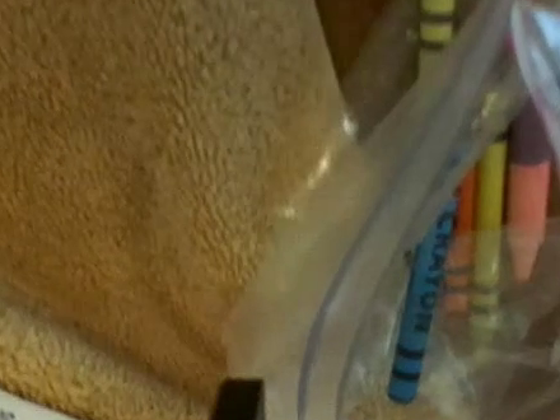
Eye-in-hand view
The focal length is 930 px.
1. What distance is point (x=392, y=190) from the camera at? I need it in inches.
7 inches.
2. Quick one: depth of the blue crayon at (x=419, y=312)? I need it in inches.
10 inches.
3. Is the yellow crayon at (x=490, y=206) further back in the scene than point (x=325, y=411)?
Yes.
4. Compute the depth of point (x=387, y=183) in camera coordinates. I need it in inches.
7 inches.
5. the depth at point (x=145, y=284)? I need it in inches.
10 inches.
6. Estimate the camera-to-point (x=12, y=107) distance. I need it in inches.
9 inches.
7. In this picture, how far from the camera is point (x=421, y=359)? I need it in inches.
10 inches.
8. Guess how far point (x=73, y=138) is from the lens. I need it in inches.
9 inches.
